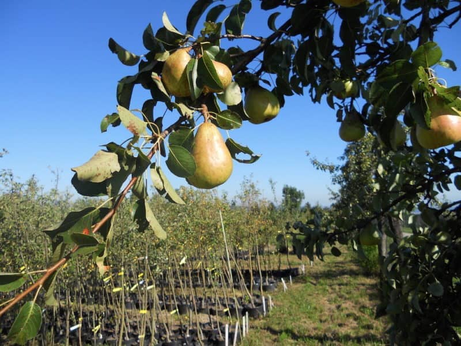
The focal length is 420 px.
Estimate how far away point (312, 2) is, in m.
0.785
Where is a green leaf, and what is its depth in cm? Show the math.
Location: (74, 224)
Edges: (50, 237), (98, 210)
Span in the image = √((98 - 50)² + (237 - 210)²) = 55 px
True span ≈ 7.2 cm
Distance from the camera = focal length · true span / span in the image = 420 · 7.2 / 55 = 55.0 cm
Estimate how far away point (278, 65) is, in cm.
81.3
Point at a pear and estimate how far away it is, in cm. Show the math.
Location: (210, 158)
Edges: (209, 122), (210, 188)
Span in the image = √((210 - 209)² + (188 - 122)²) = 66 px
True span ≈ 9.3 cm
Distance from the camera = focal length · true span / span in the image = 420 · 9.3 / 66 = 59.2 cm
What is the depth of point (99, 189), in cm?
57.7
